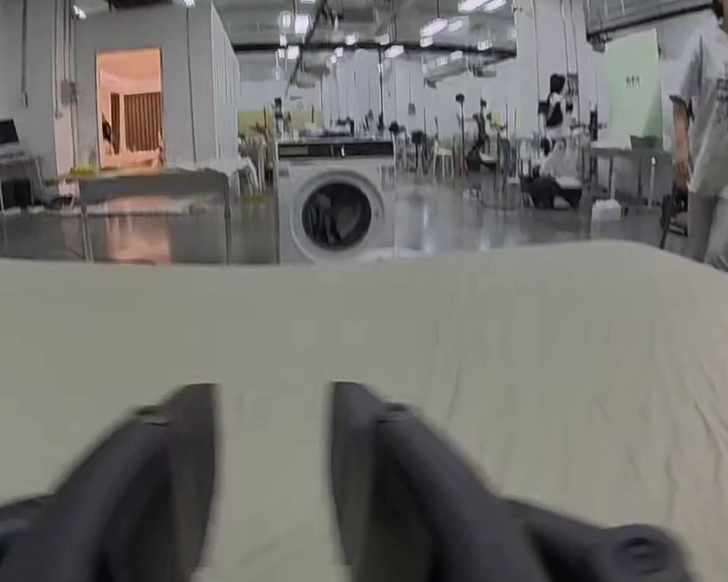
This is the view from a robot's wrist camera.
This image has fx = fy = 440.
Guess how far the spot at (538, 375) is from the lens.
It's roughly 0.566 m from the lens.

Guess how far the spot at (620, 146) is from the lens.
It's roughly 4.735 m from the lens.

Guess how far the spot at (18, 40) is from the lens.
It's roughly 4.195 m from the lens.

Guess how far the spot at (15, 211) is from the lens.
It's roughly 4.340 m from the lens.

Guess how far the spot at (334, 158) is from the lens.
It's roughly 2.003 m from the lens.

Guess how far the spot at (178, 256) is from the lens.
It's roughly 3.030 m from the lens.

